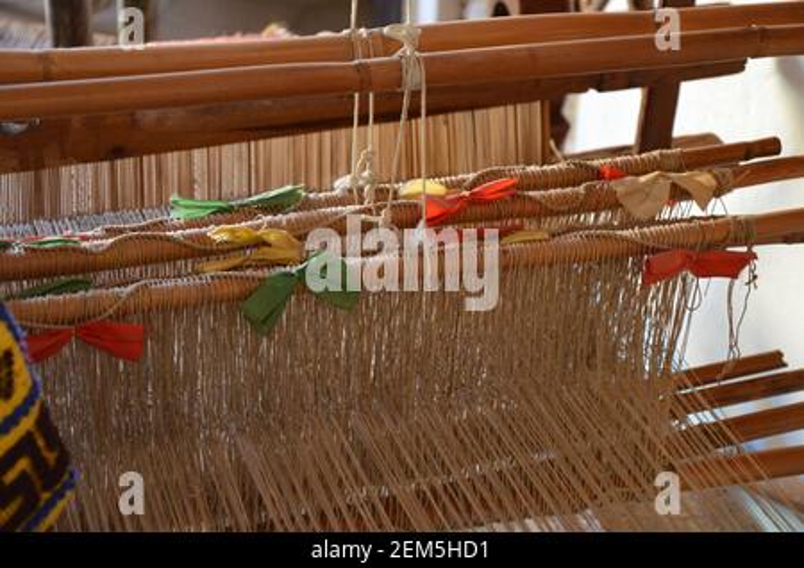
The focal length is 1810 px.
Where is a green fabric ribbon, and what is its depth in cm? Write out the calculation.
Position in the image: (224, 208)
Opposite edges: (172, 211), (302, 195)
Size in pixels = √((302 − 172)² + (211 − 195)²) = 131 px
True size ≈ 11.8 cm
Distance = focal length × true size / size in pixels = 1810 × 11.8 / 131 = 163.0 cm
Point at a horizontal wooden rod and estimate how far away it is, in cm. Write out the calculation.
Position in the image: (456, 181)
Opposite edges: (92, 234), (799, 165)
Size in pixels = √((799 − 92)² + (234 − 165)²) = 710 px
True size ≈ 67.8 cm
Distance = focal length × true size / size in pixels = 1810 × 67.8 / 710 = 172.8 cm
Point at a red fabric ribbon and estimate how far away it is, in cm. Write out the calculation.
Position in the image: (93, 336)
Opposite edges: (27, 342), (143, 338)
Size in pixels = √((143 − 27)² + (342 − 338)²) = 116 px
True size ≈ 8.9 cm
Distance = focal length × true size / size in pixels = 1810 × 8.9 / 116 = 138.9 cm
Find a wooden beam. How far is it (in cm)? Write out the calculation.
Position in the image: (731, 370)
Opposite edges: (676, 381), (783, 358)
Size in pixels = √((783 − 676)² + (381 − 358)²) = 109 px
True size ≈ 10.8 cm
Distance = focal length × true size / size in pixels = 1810 × 10.8 / 109 = 179.3 cm
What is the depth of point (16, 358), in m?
1.24
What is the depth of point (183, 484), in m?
1.46
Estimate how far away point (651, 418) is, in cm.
155.9
